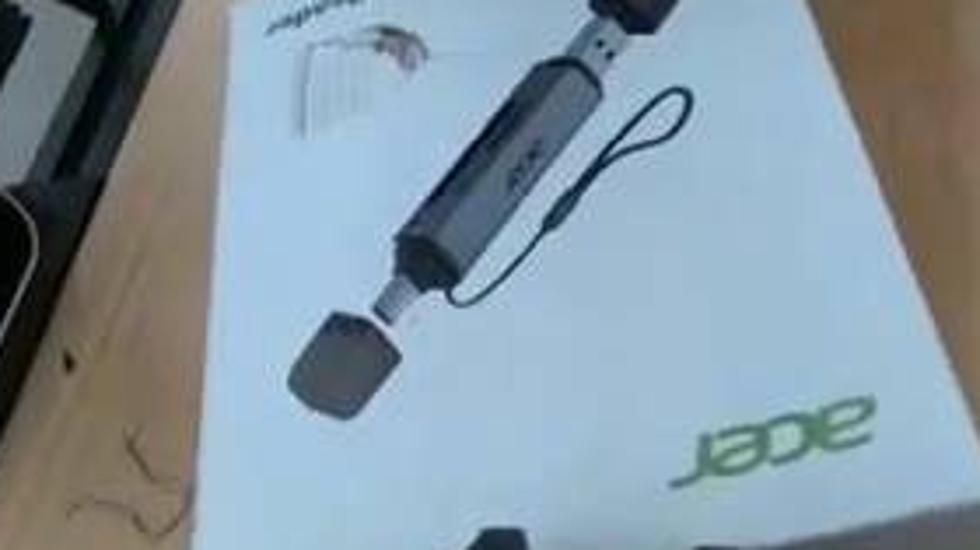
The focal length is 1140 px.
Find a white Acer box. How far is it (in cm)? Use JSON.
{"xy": [568, 331], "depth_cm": 12.7}
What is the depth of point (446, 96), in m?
0.156
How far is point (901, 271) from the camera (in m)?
0.117
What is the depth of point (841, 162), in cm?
12.7
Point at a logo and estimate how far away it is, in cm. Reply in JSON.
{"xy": [778, 443], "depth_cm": 11.1}
